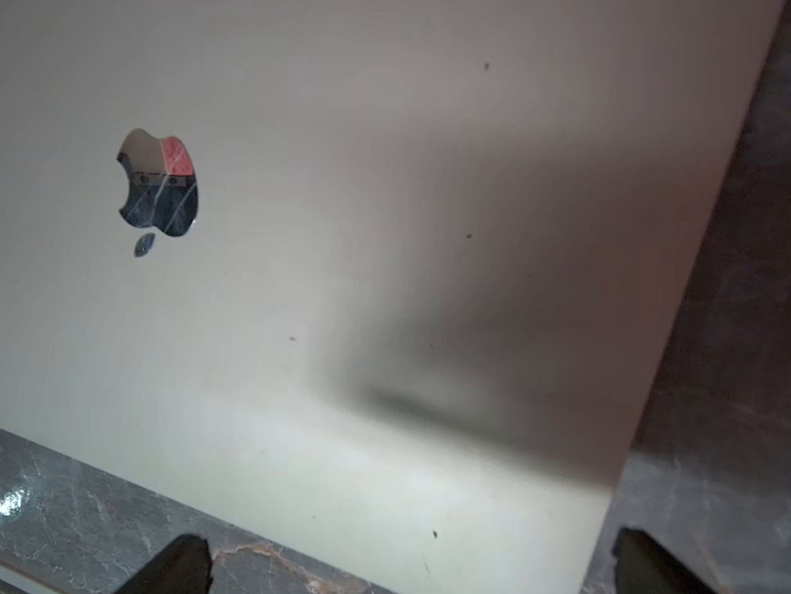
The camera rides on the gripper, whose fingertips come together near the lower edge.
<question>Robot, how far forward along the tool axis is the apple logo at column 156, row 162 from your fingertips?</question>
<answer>8.0 cm</answer>
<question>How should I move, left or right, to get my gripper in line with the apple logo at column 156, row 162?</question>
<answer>left</answer>
